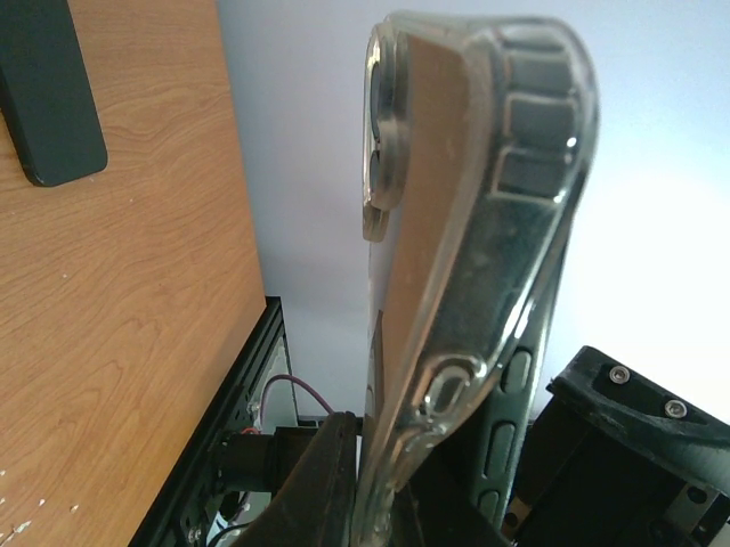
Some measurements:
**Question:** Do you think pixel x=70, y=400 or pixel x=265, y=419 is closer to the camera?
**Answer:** Pixel x=70, y=400

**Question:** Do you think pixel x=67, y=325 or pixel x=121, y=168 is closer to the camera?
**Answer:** Pixel x=67, y=325

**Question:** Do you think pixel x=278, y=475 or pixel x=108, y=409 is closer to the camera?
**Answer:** Pixel x=108, y=409

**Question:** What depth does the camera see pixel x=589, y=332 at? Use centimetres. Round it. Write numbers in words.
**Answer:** Seventy-five centimetres

